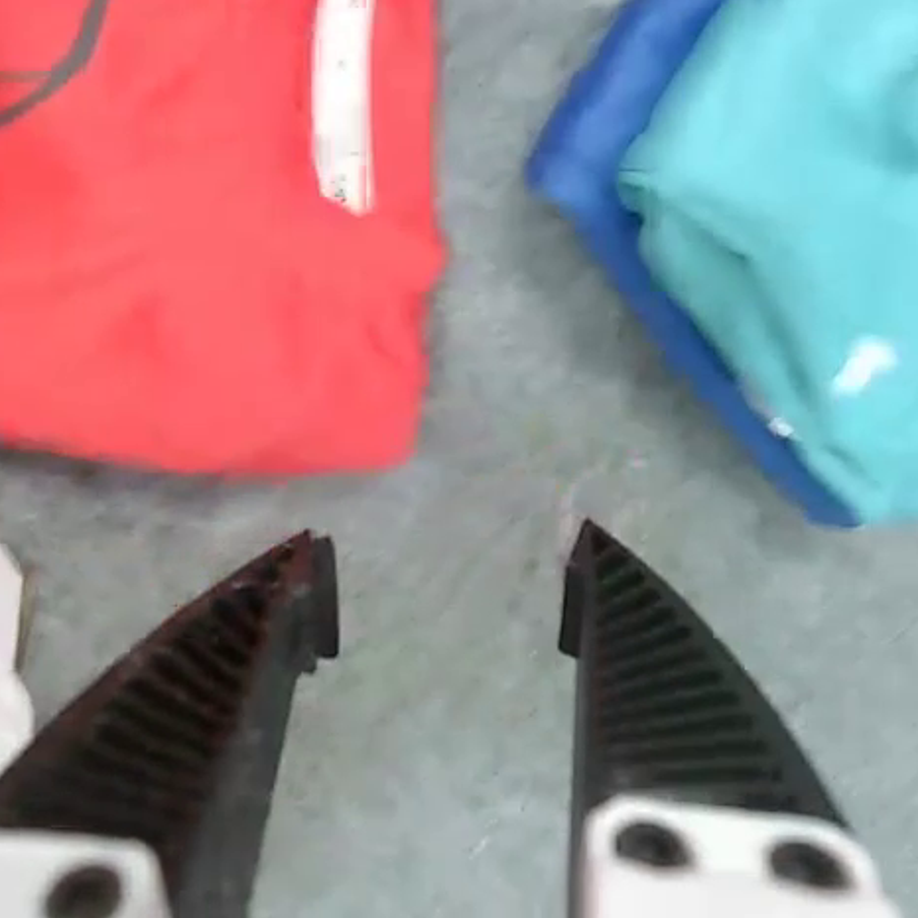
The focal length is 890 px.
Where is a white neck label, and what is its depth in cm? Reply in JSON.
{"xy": [341, 93], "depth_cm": 21.5}
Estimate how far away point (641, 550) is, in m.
0.295
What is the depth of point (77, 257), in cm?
20.9
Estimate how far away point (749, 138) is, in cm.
20.7
